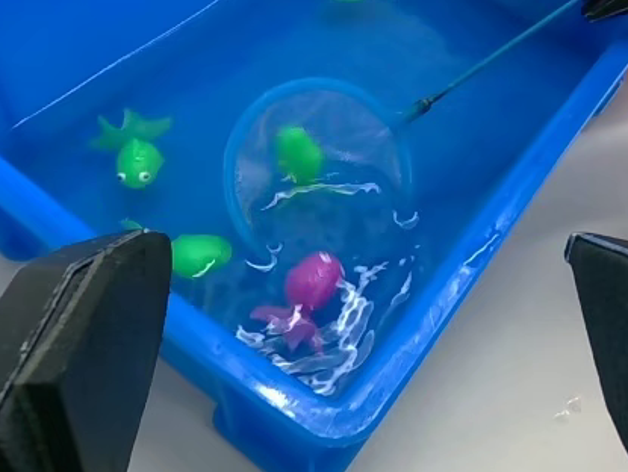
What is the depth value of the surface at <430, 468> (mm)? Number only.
204
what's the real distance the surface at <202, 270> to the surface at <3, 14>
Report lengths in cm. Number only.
11.2
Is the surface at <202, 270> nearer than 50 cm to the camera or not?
Yes
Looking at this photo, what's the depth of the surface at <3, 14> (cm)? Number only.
21.6
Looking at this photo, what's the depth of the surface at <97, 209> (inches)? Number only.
9.4
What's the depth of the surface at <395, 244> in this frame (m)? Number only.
0.235
